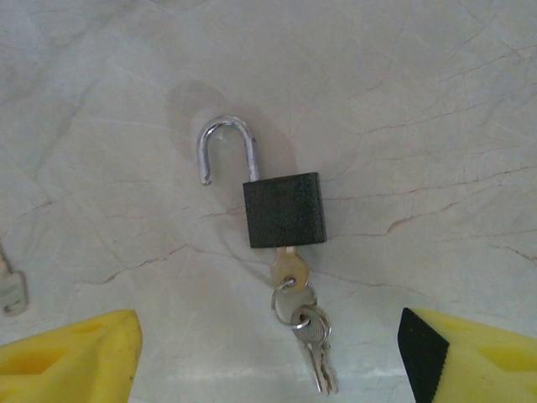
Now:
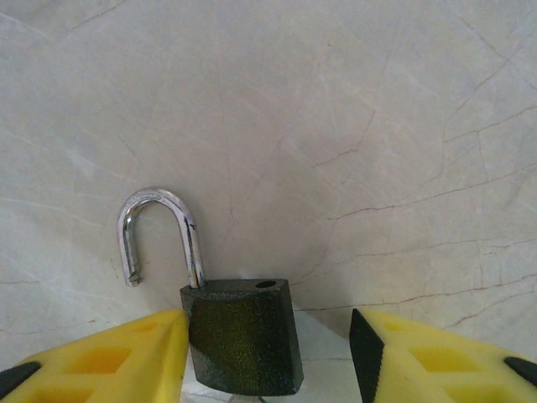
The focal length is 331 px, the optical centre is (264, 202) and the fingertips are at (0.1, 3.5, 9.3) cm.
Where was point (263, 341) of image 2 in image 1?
[304, 206]
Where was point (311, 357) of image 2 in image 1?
[340, 232]
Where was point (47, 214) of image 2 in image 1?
[161, 132]
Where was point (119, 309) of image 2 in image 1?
[205, 200]
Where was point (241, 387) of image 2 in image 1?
[287, 240]
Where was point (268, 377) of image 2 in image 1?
[306, 231]
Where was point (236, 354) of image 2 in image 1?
[285, 218]
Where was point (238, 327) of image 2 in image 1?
[287, 198]
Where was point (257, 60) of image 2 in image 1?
[314, 27]
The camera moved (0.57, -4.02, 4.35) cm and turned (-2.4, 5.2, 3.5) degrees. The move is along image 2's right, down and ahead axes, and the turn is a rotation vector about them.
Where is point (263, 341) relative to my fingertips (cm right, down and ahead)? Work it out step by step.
Match in image 1: (304, 206)
Lens distortion: small
Without the rotation = (304, 206) rotated by (2.4, -5.2, -3.5) degrees = (274, 191)
Disparity in y = 191 - 341 = -150 px
Pixels from centre = 191 - 202 = -11 px
Depth = (focal length * move down - pixels from centre * move ahead) / disparity = (331 * (-4.02) - (-11) * 4.35) / (-150) = (-1330.62 - (-47.85)) / (-150) = -1282.77 / (-150) = 8.6 cm
Right of the camera = (x - centre x) * depth / focal length = (263 - 264) * 8.6 / 331 = 0.0 cm
Down from the camera = (y - centre y) * depth / focal length = (341 - 202) * 8.6 / 331 = 3.6 cm
From the fingertips = (right, down, depth) - fingertips = (0.0, 3.6, 8.6) - (0.1, 3.5, 9.3) = (-0.1, 0.1, -0.7) cm
Between the fingers? yes
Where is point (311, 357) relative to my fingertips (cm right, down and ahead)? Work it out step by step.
Match in image 1: (340, 232)
Lens distortion: small
Without the rotation = (340, 232) rotated by (2.4, -5.2, -3.5) degrees = (310, 214)
Disparity in y = 214 - 357 = -143 px
Pixels from centre = 214 - 202 = 12 px
Depth = (focal length * move down - pixels from centre * move ahead) / disparity = (331 * (-4.02) - 12 * 4.35) / (-143) = (-1330.62 - 52.2) / (-143) = -1382.82 / (-143) = 9.7 cm
Right of the camera = (x - centre x) * depth / focal length = (311 - 264) * 9.7 / 331 = 1.4 cm
Down from the camera = (y - centre y) * depth / focal length = (357 - 202) * 9.7 / 331 = 4.5 cm
From the fingertips = (right, down, depth) - fingertips = (1.4, 4.5, 9.7) - (0.1, 3.5, 9.3) = (1.3, 1.0, 0.4) cm
Between the fingers? maybe
